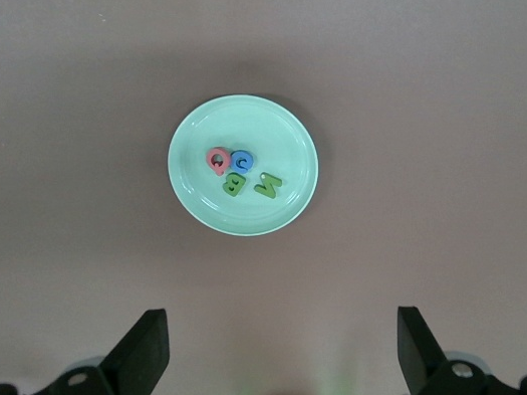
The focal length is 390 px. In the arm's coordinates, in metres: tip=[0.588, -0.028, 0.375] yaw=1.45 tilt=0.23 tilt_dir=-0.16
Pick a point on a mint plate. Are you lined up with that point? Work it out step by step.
Mint plate: at (287, 141)
Spot straight below the gripper: (299, 125)
Error right in the image ≈ -0.017 m
Error up in the image ≈ -0.025 m
Image right, in the arm's axes = (cos(yaw), sin(yaw)) = (cos(1.45), sin(1.45)) = (0.121, 0.993)
Image up, in the arm's axes = (-sin(yaw), cos(yaw)) = (-0.993, 0.121)
Move = error right · image right + error up · image up = -0.017 · (0.121, 0.993) + (-0.025) · (-0.993, 0.121) = (0.023, -0.020) m
New position = tip + move = (0.588, -0.028) + (0.023, -0.020) = (0.611, -0.048) m
Length of the move = √(0.023² + (-0.020)²) = 0.030 m
Lined up (within 0.02 m)? 0.030 ≥ 0.02, so no
